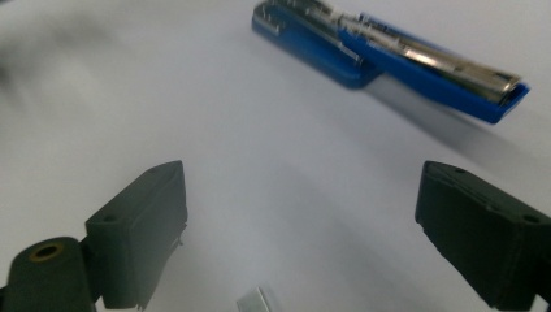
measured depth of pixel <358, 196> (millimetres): 161
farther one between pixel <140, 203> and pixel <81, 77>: pixel <81, 77>
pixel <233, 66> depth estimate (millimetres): 241
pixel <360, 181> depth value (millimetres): 166
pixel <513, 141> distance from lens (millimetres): 164
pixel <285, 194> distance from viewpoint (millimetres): 169
